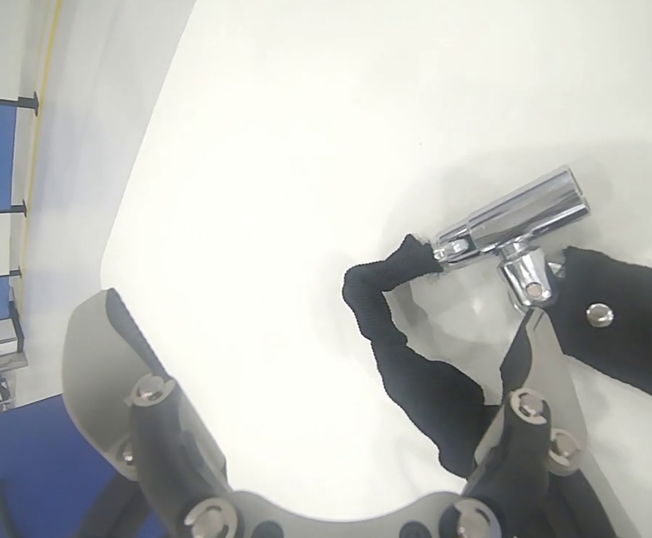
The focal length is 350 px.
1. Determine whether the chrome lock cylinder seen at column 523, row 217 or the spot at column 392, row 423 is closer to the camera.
the chrome lock cylinder seen at column 523, row 217
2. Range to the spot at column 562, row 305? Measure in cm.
~11.2 centimetres
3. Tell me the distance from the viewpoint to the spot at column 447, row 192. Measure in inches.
~5.7 inches
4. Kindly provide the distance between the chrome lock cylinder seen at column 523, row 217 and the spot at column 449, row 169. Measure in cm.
~3.9 centimetres
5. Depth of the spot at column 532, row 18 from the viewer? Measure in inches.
~4.6 inches
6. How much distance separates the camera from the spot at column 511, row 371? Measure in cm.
~10.0 centimetres
